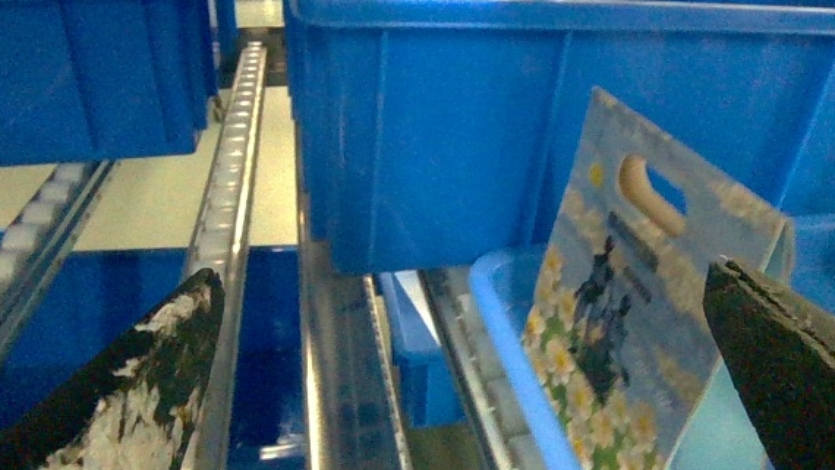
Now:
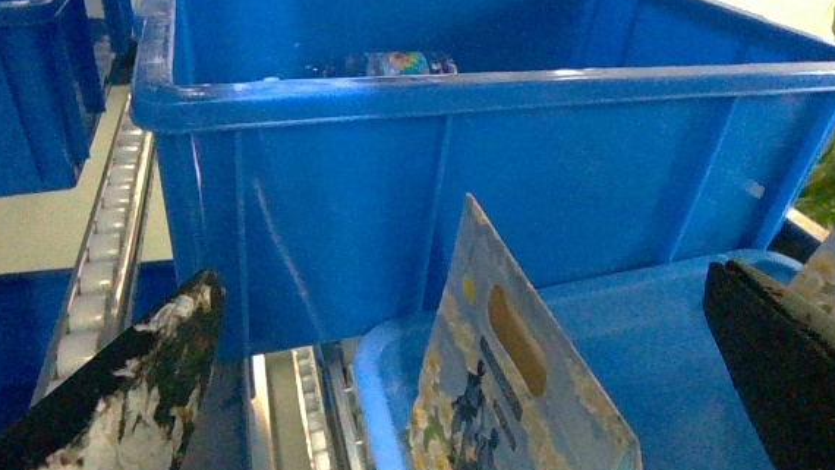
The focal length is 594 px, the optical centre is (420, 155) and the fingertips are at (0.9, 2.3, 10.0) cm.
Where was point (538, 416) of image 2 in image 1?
[678, 255]
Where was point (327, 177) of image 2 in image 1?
[456, 85]
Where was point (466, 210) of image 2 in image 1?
[593, 101]
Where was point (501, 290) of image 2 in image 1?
[634, 156]
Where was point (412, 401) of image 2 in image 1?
[526, 314]
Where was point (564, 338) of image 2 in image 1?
[707, 165]
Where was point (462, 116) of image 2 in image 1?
[579, 34]
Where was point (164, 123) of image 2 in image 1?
[325, 16]
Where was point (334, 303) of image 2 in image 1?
[452, 223]
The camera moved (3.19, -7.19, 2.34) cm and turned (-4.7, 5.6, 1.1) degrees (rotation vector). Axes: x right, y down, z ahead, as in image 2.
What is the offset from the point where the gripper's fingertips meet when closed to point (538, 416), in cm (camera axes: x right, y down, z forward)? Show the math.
In image 1: (678, 255)
Lens distortion: small
With the camera's turn undone = (678, 255) rotated by (4.7, -5.6, -1.1) degrees = (611, 199)
Disparity in y = 199 - 416 = -217 px
Pixels from centre = 199 - 155 = 44 px
Depth = (focal length * move down - pixels from centre * move ahead) / disparity = (594 * (-7.19) - 44 * 2.34) / (-217) = (-4270.86 - 102.96) / (-217) = -4373.82 / (-217) = 20.2 cm
Right of the camera = (x - centre x) * depth / focal length = (538 - 420) * 20.2 / 594 = 4.0 cm
Down from the camera = (y - centre y) * depth / focal length = (416 - 155) * 20.2 / 594 = 8.9 cm
From the fingertips = (right, down, depth) - fingertips = (4.0, 8.9, 20.2) - (0.9, 2.3, 10.0) = (3.1, 6.6, 10.2) cm
Would closing now pinch that exact spot? no
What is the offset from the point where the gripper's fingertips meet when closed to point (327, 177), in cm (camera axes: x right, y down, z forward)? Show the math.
In image 1: (456, 85)
Lens distortion: small
With the camera's turn undone = (456, 85) rotated by (4.7, -5.6, -1.1) degrees = (396, 35)
Disparity in y = 35 - 177 = -142 px
Pixels from centre = 35 - 155 = -120 px
Depth = (focal length * move down - pixels from centre * move ahead) / disparity = (594 * (-7.19) - (-120) * 2.34) / (-142) = (-4270.86 - (-280.8)) / (-142) = -3990.06 / (-142) = 28.1 cm
Right of the camera = (x - centre x) * depth / focal length = (327 - 420) * 28.1 / 594 = -4.4 cm
Down from the camera = (y - centre y) * depth / focal length = (177 - 155) * 28.1 / 594 = 1.0 cm
From the fingertips = (right, down, depth) - fingertips = (-4.4, 1.0, 28.1) - (0.9, 2.3, 10.0) = (-5.3, -1.3, 18.1) cm
Would closing now pinch that exact spot? no
